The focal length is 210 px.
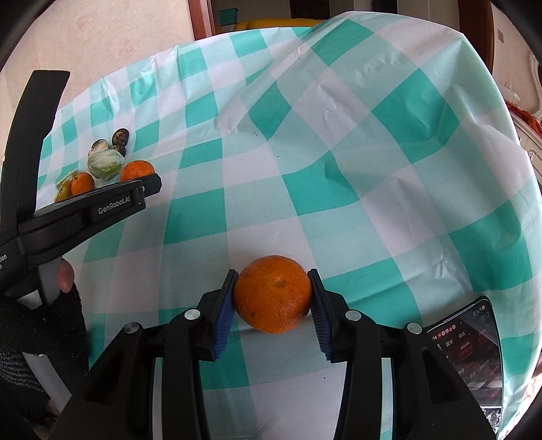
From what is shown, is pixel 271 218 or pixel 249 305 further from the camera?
pixel 271 218

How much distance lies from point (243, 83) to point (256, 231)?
0.875 feet

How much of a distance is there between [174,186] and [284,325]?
0.614 feet

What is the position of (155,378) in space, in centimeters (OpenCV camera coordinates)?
(-7.5, 9.8, 9.0)

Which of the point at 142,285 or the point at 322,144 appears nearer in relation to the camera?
the point at 142,285

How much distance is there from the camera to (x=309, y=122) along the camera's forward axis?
179 millimetres

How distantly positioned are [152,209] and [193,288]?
10.8 centimetres

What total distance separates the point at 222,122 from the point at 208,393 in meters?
0.310

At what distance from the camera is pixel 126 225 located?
7.05 inches

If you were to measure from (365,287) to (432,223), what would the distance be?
0.218 ft

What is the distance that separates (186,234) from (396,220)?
169 millimetres

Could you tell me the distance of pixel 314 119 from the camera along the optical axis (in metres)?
0.174

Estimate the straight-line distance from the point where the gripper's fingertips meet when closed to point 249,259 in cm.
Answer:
2.6

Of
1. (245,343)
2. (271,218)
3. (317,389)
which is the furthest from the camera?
(271,218)

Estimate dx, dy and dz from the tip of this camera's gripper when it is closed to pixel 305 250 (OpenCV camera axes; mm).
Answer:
(22, -18, 16)

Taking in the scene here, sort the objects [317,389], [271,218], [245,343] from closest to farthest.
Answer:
1. [317,389]
2. [245,343]
3. [271,218]

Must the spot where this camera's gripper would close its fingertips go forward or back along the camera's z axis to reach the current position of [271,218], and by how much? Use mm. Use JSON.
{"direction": "forward", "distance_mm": 38}

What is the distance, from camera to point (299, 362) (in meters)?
0.097

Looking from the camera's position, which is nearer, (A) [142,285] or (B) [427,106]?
(B) [427,106]

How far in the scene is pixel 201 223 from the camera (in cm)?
17.0

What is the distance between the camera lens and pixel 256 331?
111 millimetres

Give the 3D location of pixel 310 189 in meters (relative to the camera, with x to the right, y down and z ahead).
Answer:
(0.034, -0.032, 0.183)

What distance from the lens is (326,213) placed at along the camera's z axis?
6.48 inches

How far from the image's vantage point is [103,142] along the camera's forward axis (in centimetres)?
27.1

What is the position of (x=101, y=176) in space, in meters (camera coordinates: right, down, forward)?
(-0.254, -0.071, 0.226)

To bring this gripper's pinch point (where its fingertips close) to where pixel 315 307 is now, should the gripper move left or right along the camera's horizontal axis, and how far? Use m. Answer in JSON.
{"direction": "right", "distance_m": 0.020}

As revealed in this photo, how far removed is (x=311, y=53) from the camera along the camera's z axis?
155 mm
